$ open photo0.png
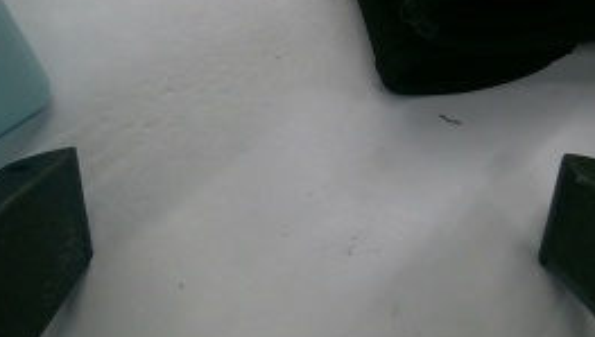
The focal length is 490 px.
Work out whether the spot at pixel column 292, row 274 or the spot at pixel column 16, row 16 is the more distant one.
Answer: The spot at pixel column 16, row 16.
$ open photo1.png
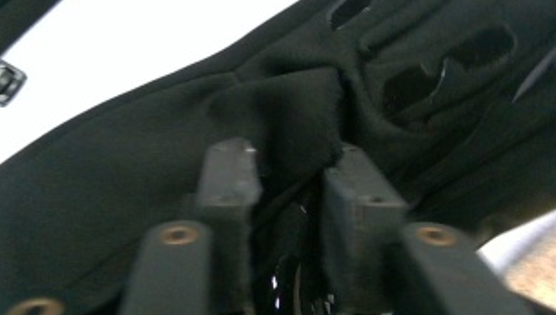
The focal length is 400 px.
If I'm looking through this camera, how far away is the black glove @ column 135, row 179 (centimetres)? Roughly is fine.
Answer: 10 centimeters.
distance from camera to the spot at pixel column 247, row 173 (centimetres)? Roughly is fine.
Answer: 9 centimeters.
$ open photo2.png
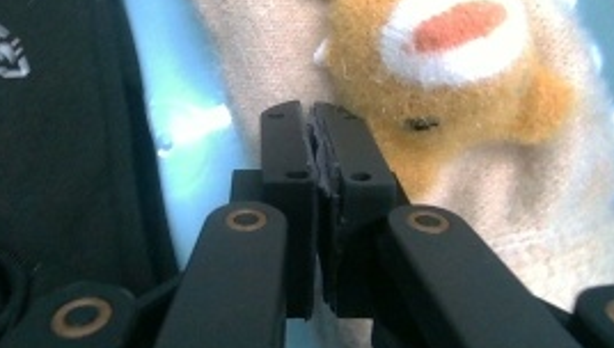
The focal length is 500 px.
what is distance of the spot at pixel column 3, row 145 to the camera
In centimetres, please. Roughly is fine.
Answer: 10 centimeters.
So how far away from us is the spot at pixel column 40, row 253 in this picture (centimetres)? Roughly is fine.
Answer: 10 centimeters.
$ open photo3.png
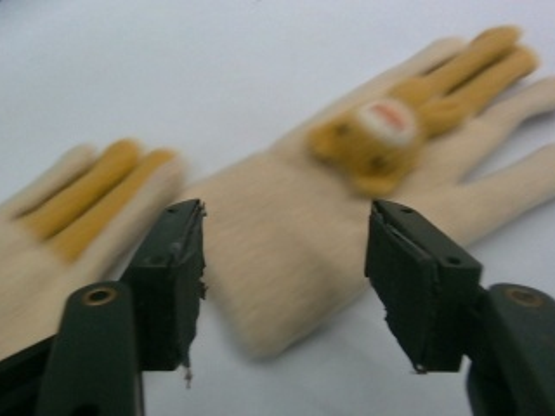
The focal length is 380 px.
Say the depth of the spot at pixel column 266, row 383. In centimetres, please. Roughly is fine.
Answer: 13 centimeters.
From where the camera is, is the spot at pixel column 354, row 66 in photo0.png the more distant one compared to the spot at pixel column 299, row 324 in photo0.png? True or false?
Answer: True.
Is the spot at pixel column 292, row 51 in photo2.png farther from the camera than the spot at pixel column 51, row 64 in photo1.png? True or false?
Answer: False.
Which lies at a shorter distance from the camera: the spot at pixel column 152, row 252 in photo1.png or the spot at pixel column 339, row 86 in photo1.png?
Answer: The spot at pixel column 152, row 252 in photo1.png.
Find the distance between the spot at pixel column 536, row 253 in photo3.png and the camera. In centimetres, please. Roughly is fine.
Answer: 15 centimeters.
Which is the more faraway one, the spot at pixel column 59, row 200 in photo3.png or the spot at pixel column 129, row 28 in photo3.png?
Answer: The spot at pixel column 129, row 28 in photo3.png.
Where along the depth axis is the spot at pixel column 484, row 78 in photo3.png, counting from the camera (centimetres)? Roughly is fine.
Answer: 19 centimeters.
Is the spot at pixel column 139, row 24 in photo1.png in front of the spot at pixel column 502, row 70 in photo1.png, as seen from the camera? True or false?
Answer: False.
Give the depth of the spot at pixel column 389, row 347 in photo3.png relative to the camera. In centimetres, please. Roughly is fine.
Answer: 13 centimeters.
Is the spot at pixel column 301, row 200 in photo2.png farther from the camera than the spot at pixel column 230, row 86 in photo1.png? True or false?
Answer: False.
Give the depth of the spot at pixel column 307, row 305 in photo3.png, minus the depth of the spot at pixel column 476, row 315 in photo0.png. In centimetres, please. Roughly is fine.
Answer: 3 centimeters.
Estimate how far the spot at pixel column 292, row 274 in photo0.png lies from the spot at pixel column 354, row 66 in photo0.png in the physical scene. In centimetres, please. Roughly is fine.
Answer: 5 centimeters.
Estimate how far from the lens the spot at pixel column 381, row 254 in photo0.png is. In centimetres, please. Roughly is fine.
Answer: 10 centimeters.
